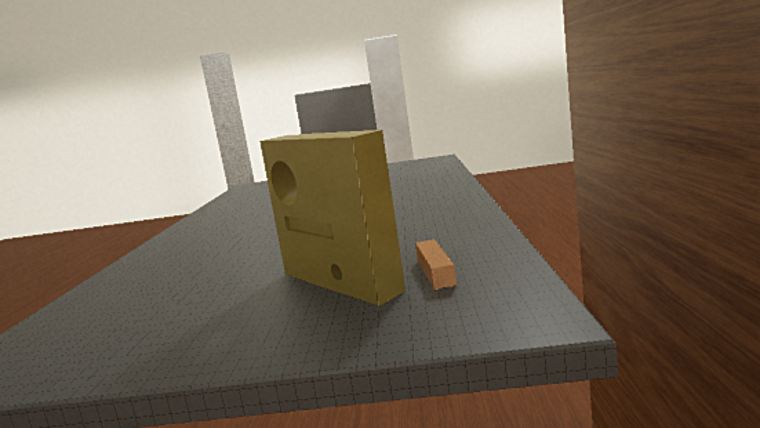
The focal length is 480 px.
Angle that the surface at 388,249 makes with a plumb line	0 deg
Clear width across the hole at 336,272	1.8cm
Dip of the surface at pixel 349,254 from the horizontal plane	90 deg
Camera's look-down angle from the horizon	15 deg
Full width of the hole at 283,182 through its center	4.9cm
